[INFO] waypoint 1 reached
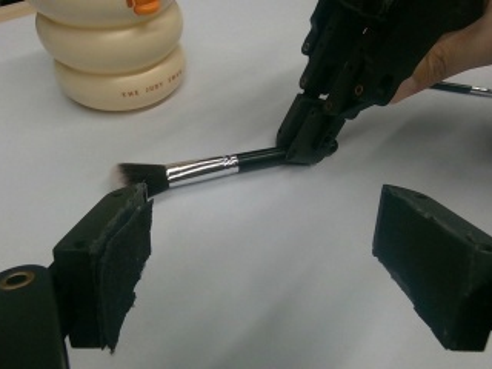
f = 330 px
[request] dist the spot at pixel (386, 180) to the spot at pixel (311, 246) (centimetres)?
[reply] ~8.0 cm
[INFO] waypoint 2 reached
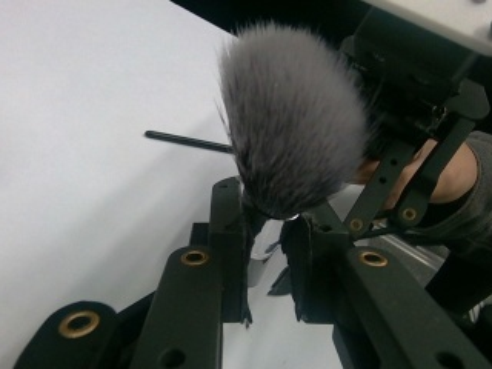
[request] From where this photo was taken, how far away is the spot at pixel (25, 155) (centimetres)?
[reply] ~21.5 cm
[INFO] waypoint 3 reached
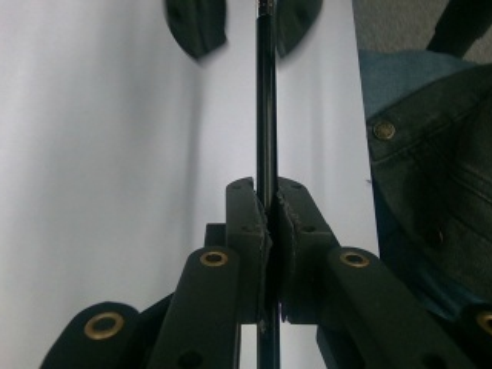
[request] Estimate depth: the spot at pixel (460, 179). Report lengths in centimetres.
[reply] ~23.9 cm
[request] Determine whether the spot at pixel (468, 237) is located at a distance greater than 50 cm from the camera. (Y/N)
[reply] N
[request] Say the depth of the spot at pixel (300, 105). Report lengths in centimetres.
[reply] ~19.0 cm
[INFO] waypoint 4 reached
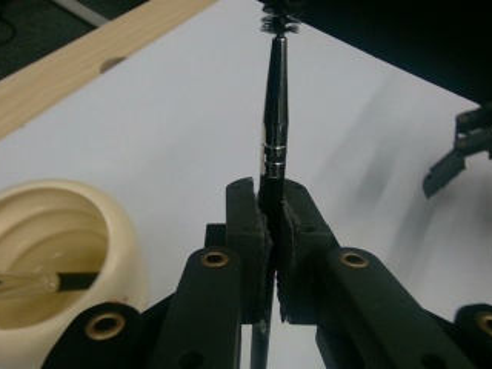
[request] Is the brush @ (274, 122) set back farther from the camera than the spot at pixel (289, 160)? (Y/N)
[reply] N
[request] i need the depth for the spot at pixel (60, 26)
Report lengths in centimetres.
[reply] ~140.1 cm
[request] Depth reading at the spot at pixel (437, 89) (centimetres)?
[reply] ~46.9 cm
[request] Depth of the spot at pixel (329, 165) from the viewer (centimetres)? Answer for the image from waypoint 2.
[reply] ~7.4 cm
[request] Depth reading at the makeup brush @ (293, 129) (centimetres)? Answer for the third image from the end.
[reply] ~7.0 cm
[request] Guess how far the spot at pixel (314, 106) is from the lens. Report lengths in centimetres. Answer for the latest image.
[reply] ~41.2 cm
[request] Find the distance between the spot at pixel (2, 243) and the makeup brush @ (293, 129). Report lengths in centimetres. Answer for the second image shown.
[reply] ~17.8 cm
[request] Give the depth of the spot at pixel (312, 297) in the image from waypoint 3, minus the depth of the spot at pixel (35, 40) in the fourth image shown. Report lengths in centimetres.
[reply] -125.1 cm
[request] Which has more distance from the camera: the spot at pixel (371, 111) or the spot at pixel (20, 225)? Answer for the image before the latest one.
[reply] the spot at pixel (371, 111)
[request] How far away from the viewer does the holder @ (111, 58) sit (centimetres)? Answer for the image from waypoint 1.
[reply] ~21.4 cm
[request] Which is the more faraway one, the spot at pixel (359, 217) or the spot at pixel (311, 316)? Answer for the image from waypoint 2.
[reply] the spot at pixel (359, 217)
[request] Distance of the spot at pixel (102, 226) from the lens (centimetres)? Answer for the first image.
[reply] ~7.5 cm
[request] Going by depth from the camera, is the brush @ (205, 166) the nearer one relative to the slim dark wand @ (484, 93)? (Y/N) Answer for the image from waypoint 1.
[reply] Y
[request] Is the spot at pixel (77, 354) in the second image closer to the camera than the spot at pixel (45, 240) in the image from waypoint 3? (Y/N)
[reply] Y
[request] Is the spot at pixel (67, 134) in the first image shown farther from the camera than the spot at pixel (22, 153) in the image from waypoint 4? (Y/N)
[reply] N
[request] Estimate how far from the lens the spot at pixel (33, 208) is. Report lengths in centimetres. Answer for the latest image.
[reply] ~20.2 cm
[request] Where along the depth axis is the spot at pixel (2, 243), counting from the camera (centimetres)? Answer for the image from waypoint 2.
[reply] ~17.2 cm
